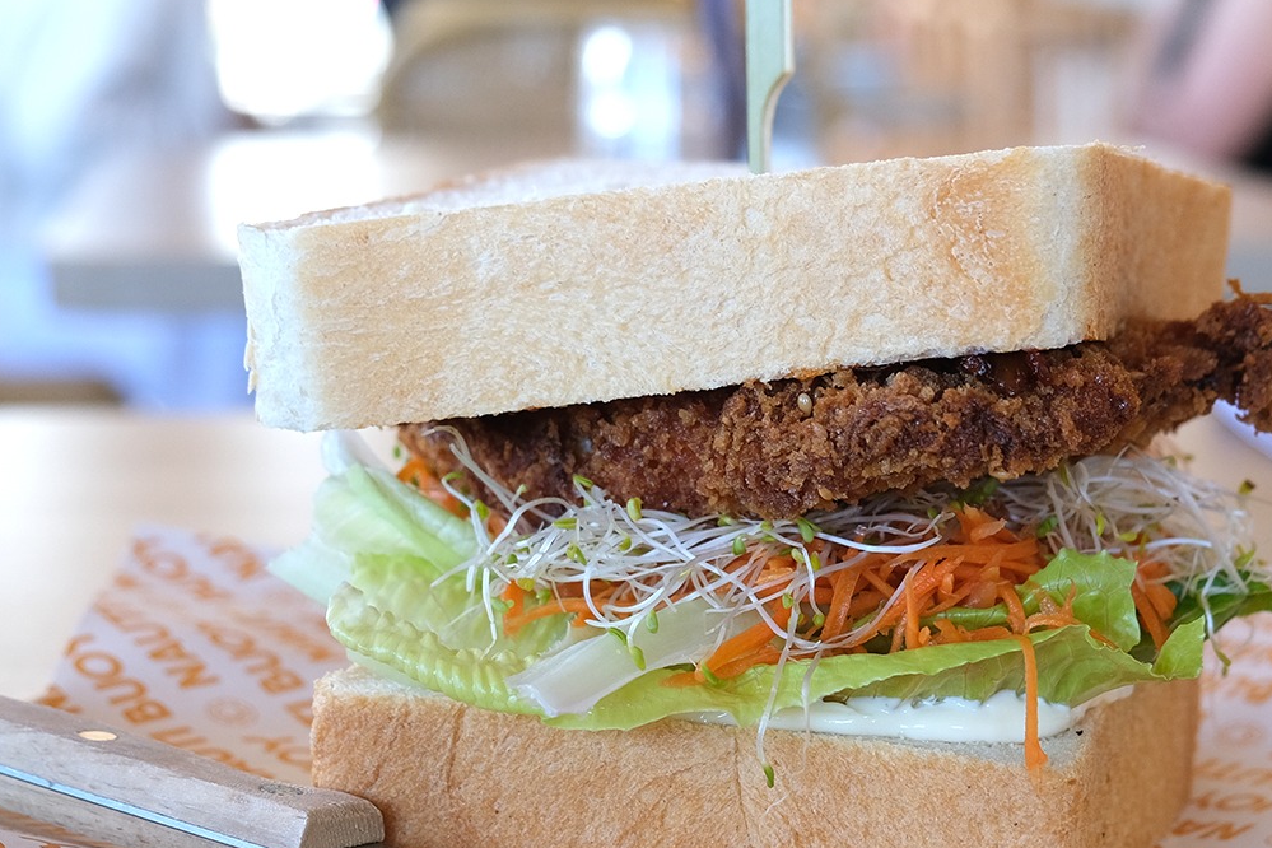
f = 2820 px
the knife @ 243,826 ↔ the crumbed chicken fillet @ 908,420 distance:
107 millimetres
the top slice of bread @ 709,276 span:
138 millimetres
